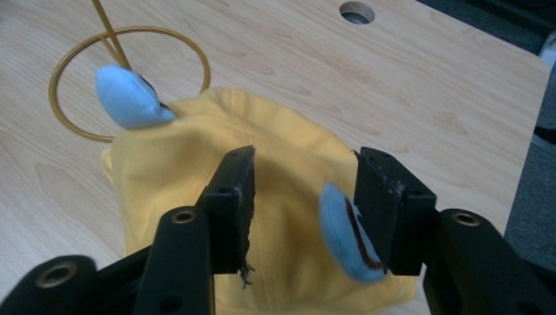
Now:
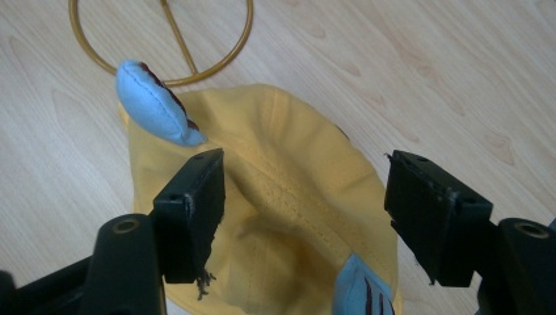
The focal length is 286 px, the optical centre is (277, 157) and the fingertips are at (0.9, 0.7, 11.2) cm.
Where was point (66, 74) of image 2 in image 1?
[49, 149]
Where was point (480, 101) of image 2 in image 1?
[418, 92]
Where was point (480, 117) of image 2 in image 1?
[423, 103]
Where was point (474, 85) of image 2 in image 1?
[409, 82]
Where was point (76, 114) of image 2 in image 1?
[61, 181]
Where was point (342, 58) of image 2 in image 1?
[293, 85]
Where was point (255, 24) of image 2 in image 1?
[212, 75]
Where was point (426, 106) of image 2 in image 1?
[375, 105]
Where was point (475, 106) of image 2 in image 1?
[416, 96]
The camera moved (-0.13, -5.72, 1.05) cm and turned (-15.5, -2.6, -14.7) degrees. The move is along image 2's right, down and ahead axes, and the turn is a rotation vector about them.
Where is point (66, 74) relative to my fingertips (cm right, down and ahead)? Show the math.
Same point in image 1: (49, 149)
Lens distortion: small
Without the rotation = (49, 149) rotated by (15.5, 2.6, 14.7) degrees = (74, 12)
Disparity in y = 12 − 74 = -62 px
Pixels from centre = 12 − 157 = -145 px
Depth = (focal length × move down − pixels from centre × move ahead) ÷ disparity = (286 × (-5.72) − (-145) × 1.05) ÷ (-62) = (-1635.92 − (-152.25)) ÷ (-62) = -1483.67 ÷ (-62) = 23.9 cm
Right of the camera ≈ -17.8 cm
Down from the camera ≈ -7.0 cm
From the fingertips = (right, down, depth) − fingertips = (-17.8, -7.0, 23.9) − (0.9, 0.7, 11.2) = (-18.7, -7.7, 12.7) cm
Between the fingers? no
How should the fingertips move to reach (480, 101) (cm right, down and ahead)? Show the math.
Same point in image 1: (418, 92)
Lens distortion: small
Without the rotation = (418, 92) rotated by (15.5, 2.6, 14.7) degrees = (472, 47)
Disparity in y = 47 − 101 = -54 px
Pixels from centre = 47 − 157 = -110 px
Depth = (focal length × move down − pixels from centre × move ahead) ÷ disparity = (286 × (-5.72) − (-110) × 1.05) ÷ (-54) = (-1635.92 − (-115.5)) ÷ (-54) = -1520.42 ÷ (-54) = 28.2 cm
Right of the camera ≈ 20.3 cm
Down from the camera ≈ -5.5 cm
From the fingertips = (right, down, depth) − fingertips = (20.3, -5.5, 28.2) − (0.9, 0.7, 11.2) = (19.4, -6.2, 17.0) cm
Between the fingers? no
